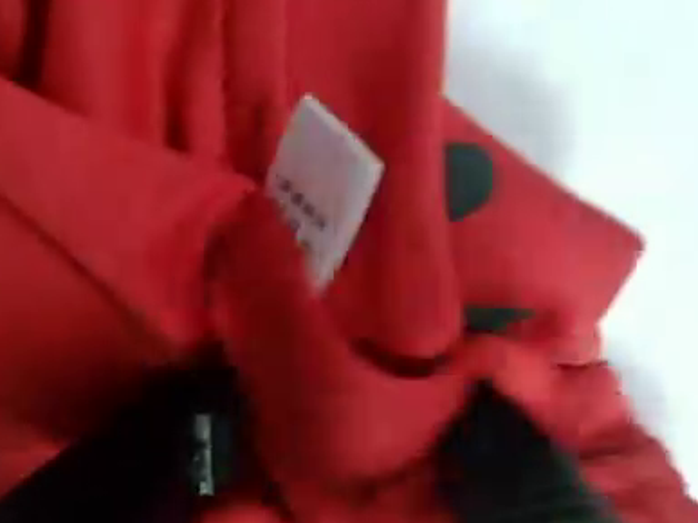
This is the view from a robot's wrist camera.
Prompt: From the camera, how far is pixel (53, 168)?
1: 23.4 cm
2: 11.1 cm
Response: 2

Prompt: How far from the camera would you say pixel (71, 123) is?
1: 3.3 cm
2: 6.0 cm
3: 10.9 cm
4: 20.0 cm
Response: 3

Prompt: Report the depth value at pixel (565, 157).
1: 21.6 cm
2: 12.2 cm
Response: 2

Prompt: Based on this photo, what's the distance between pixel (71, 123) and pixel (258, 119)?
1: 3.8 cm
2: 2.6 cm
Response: 2

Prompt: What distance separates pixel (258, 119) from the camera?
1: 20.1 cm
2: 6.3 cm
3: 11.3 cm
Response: 3

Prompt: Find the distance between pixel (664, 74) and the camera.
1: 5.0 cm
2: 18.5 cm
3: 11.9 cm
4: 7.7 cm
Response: 3

